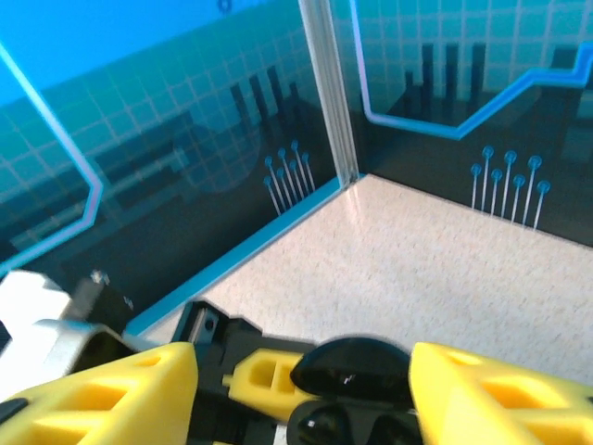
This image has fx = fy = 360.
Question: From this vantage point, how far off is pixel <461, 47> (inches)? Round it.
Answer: About 21 in.

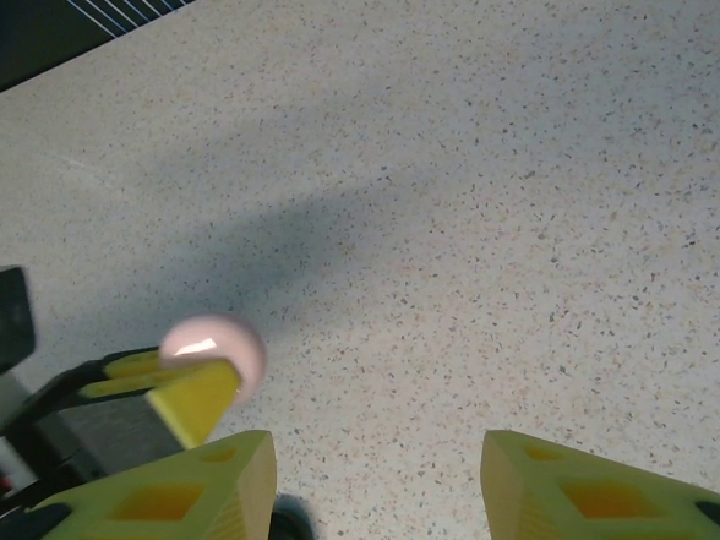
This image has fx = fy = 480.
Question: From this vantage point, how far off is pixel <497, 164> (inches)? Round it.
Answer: About 13 in.

